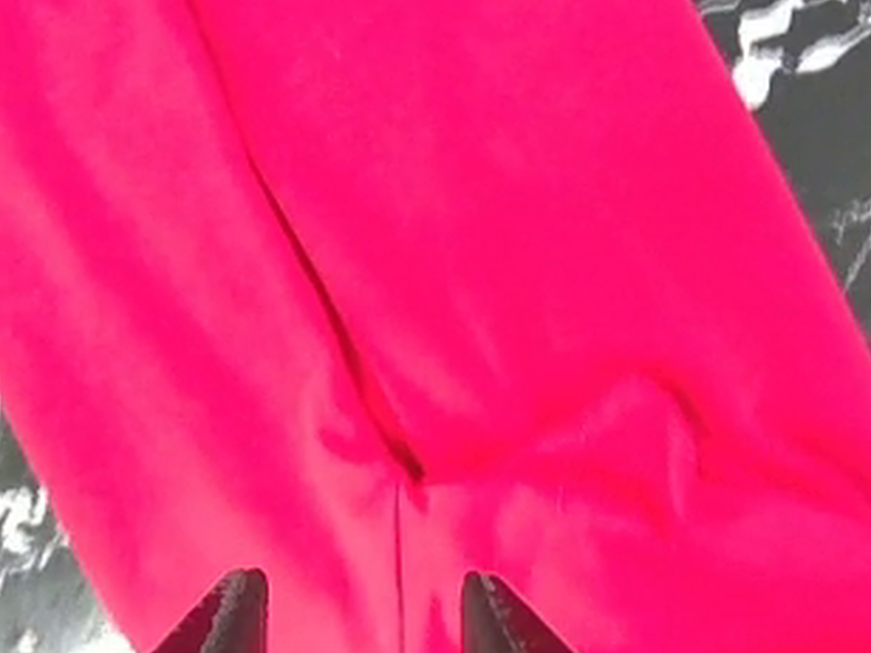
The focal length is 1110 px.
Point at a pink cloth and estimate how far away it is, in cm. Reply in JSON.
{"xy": [448, 131], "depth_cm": 28.2}
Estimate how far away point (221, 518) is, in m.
0.29
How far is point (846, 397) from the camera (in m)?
0.28
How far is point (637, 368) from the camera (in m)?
0.28
